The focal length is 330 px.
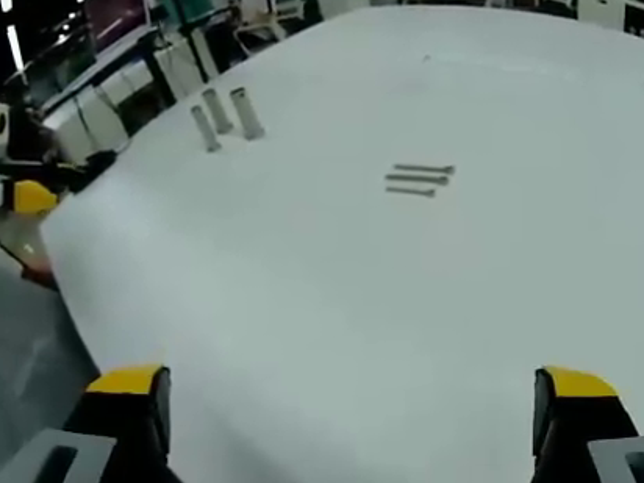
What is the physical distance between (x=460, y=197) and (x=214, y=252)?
20.0 cm

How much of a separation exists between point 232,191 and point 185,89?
1967 mm

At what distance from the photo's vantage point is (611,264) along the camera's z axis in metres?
0.157

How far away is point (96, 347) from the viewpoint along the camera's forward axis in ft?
0.736

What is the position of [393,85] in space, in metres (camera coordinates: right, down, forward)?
(0.094, -0.211, 0.405)

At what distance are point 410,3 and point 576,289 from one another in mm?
4335

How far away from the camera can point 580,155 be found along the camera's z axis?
0.751 feet

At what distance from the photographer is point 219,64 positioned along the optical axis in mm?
2174

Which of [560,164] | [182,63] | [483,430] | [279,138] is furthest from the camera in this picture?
[182,63]

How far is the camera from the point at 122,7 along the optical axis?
21.97 inches

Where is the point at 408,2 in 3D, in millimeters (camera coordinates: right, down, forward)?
(1031, -2943, 3204)

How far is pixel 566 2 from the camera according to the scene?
2351mm

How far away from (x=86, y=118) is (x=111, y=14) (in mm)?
1270

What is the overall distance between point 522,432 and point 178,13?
2.176 m

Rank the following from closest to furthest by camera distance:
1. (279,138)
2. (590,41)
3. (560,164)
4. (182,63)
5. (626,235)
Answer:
(626,235)
(560,164)
(279,138)
(590,41)
(182,63)

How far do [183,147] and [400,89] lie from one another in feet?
1.025

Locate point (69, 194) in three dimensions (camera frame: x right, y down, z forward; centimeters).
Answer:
(-47.4, -8.0, 48.3)

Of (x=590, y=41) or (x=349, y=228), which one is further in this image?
(x=590, y=41)

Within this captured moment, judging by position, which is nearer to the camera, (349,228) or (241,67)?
(349,228)

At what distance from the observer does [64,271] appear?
316 millimetres

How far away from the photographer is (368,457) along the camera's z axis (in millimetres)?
136

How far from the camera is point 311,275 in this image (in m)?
0.222
